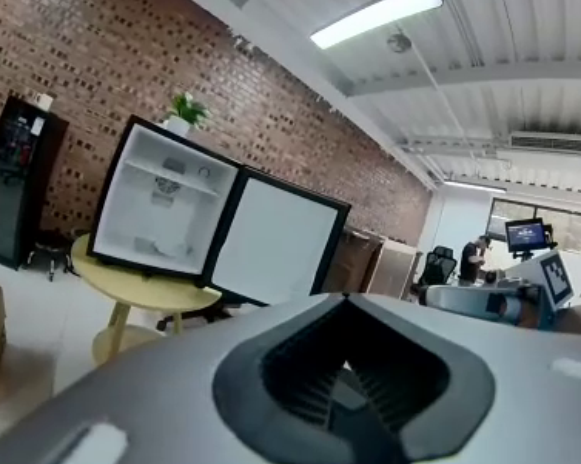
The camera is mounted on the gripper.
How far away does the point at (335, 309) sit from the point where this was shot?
99 millimetres
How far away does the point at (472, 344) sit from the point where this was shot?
54 millimetres
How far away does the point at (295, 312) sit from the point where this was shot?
92 millimetres
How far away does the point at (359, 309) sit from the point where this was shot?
94 millimetres
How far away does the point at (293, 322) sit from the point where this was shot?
86 millimetres
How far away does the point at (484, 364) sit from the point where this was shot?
47 millimetres
